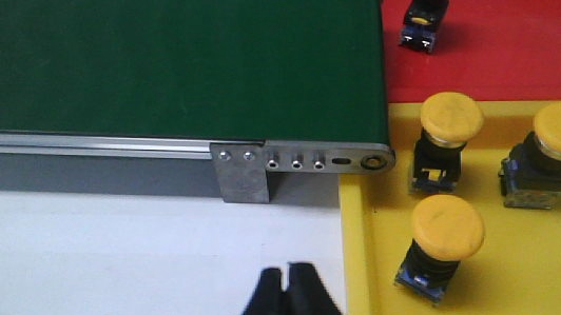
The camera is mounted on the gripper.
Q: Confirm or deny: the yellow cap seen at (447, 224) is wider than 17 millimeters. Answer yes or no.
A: Yes.
